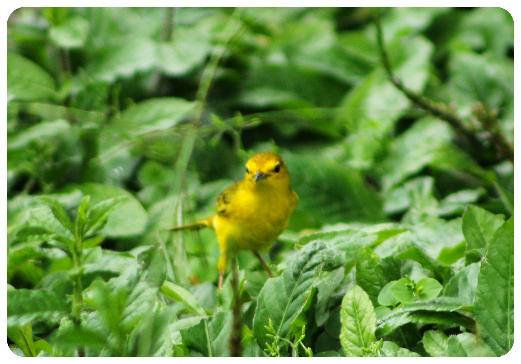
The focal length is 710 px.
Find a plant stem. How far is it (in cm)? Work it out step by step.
Position in the image: (440, 106)
Edges: (374, 19), (512, 160)
Span in pixels = sqrt((512 - 374)^2 + (160 - 19)^2) = 197 px
Physical span: about 19.0 cm
Distance = focal length * physical span / span in pixels = 710 * 19.0 / 197 = 68.5 cm
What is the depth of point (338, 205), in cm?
70.8
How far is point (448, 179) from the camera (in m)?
0.738
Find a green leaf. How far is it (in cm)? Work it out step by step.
Position in the image: (497, 291)
Edges: (495, 352), (504, 222)
Span in pixels = sqrt((504 - 495)^2 + (352 - 222)^2) = 130 px
Physical span: about 9.0 cm
Distance = focal length * physical span / span in pixels = 710 * 9.0 / 130 = 49.2 cm
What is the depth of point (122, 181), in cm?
76.6
